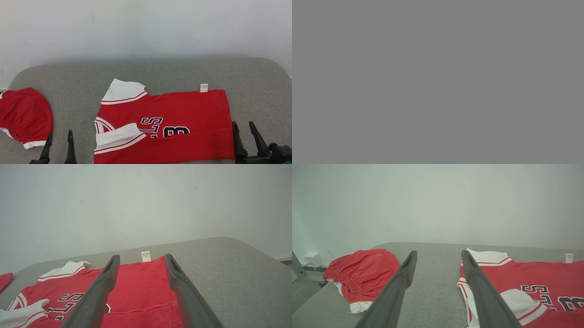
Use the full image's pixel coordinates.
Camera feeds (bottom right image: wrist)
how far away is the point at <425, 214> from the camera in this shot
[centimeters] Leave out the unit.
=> 59.6
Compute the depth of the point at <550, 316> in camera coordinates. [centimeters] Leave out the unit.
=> 18.7
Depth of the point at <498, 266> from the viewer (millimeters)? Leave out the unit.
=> 318
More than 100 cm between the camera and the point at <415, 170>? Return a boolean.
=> false
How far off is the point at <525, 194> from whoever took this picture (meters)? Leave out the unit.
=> 0.537
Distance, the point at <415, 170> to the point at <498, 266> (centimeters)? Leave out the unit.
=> 55.3
